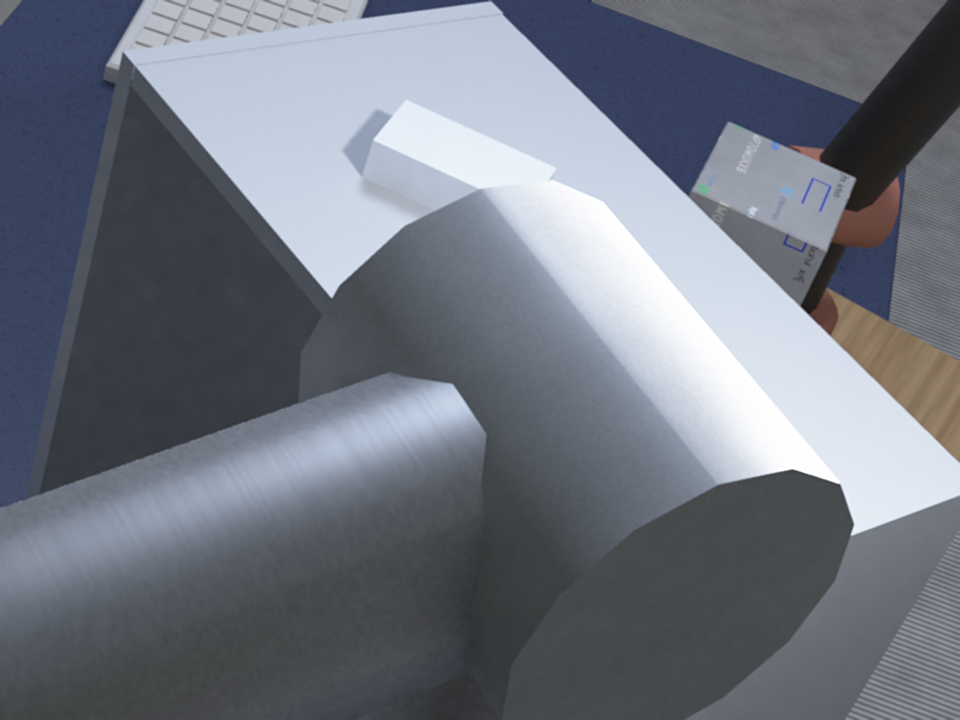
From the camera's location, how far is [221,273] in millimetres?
978

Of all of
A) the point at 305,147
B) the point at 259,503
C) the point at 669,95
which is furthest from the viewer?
the point at 669,95

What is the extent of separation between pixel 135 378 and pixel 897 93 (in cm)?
43.1

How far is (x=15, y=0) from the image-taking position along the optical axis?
9.075 ft

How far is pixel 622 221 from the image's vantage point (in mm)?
875

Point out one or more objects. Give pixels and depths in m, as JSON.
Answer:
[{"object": "block", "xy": [443, 159], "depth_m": 0.839}]

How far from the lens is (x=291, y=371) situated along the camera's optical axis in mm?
1059

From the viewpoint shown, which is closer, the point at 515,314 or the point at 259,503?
the point at 259,503

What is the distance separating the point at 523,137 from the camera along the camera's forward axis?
2.956ft

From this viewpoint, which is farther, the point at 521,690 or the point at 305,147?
the point at 305,147

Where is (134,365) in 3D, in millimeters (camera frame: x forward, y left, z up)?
(985, 156, -2)

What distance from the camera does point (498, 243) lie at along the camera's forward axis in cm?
37.2

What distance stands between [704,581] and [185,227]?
61.5 centimetres

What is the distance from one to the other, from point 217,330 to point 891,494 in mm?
349

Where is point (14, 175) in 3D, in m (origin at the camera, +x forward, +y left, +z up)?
(1.220, 0.260, 0.103)

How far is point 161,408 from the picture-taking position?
1.018 metres

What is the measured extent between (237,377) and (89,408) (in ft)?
0.264

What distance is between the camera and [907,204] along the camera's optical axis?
329.6 centimetres
